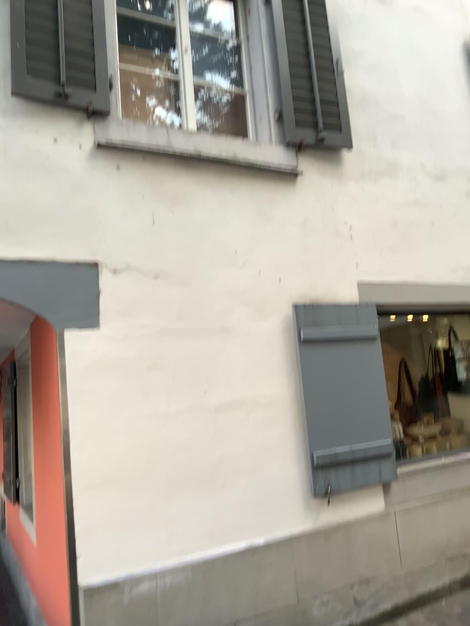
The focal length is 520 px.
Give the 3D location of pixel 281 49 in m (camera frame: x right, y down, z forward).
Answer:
(0.32, -1.87, 3.72)

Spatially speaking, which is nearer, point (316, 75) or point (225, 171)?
point (225, 171)

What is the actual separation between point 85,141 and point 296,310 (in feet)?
5.36

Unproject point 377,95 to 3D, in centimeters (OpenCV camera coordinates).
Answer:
(114, -174, 422)

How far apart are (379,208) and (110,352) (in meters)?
2.35

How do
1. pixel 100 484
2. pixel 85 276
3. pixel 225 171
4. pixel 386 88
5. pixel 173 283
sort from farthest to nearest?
pixel 386 88 → pixel 225 171 → pixel 173 283 → pixel 85 276 → pixel 100 484

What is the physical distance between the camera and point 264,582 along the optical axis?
299 cm

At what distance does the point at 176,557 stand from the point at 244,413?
88cm

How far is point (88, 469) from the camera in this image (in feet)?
8.84

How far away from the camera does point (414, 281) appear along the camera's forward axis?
394 cm

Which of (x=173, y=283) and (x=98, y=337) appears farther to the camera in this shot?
(x=173, y=283)

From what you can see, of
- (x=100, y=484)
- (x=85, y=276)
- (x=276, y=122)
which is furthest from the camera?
(x=276, y=122)

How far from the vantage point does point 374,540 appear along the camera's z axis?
3398 mm

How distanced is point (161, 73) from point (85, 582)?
10.5 feet

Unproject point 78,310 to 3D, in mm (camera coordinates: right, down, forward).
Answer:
(-853, -4, 2830)

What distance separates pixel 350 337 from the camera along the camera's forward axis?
139 inches

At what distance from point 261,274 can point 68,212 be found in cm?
124

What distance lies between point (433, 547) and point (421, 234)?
2306 millimetres

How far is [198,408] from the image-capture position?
9.98 feet

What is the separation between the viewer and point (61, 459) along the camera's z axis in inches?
110

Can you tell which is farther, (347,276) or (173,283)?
(347,276)

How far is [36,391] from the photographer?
2.89m

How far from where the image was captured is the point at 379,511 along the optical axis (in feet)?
11.4
